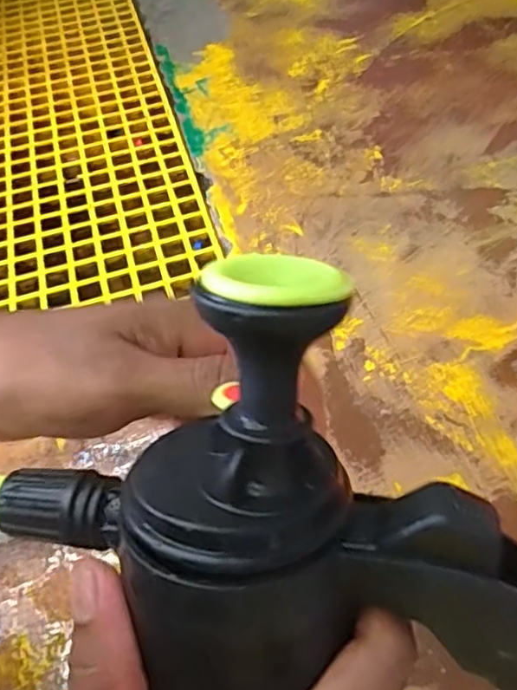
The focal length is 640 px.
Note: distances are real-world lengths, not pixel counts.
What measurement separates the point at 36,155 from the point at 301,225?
1.479ft

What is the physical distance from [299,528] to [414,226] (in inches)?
27.55

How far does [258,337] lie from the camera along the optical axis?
0.154m

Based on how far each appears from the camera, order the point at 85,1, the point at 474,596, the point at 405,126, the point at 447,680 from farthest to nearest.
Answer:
the point at 85,1 → the point at 405,126 → the point at 447,680 → the point at 474,596

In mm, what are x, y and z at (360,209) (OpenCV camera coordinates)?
(137, -181, 836)

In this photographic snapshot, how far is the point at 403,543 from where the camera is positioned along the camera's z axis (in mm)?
174

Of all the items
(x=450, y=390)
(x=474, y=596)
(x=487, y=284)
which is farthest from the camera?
(x=487, y=284)

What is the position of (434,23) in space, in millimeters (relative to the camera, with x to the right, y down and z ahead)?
(323, -589, 1117)

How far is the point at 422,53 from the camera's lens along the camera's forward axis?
3.506 ft

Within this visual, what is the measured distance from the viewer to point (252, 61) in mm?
1109

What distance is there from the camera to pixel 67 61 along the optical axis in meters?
1.178

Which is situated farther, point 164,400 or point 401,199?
point 401,199

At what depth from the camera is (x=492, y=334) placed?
0.696 meters

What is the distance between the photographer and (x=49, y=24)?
126.3 cm

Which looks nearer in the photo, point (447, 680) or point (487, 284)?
point (447, 680)

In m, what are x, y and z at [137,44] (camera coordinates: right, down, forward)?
(-0.233, -0.577, 1.189)

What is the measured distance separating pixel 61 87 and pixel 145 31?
228 mm

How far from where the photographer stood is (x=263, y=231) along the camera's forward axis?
0.827m

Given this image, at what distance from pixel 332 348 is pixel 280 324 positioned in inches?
21.85

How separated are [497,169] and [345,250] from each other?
26.6cm

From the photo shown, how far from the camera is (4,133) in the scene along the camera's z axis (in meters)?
1.033

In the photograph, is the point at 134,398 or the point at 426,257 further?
the point at 426,257

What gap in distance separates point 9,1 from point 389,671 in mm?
1535
